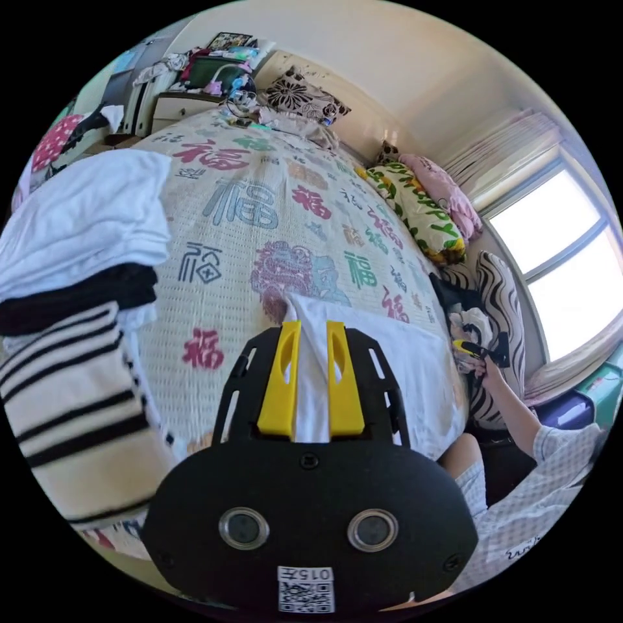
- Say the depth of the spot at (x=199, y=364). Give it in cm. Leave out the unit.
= 16.0
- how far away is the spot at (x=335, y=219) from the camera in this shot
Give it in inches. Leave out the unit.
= 16.5
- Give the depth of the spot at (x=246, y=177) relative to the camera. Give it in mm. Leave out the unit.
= 291
